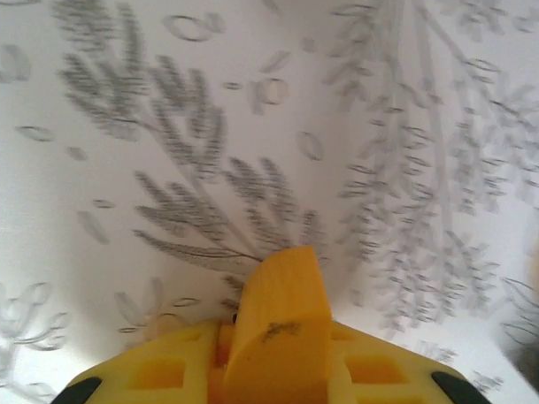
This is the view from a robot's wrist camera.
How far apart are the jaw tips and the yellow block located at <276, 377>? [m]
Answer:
0.032 m
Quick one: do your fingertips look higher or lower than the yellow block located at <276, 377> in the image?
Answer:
higher
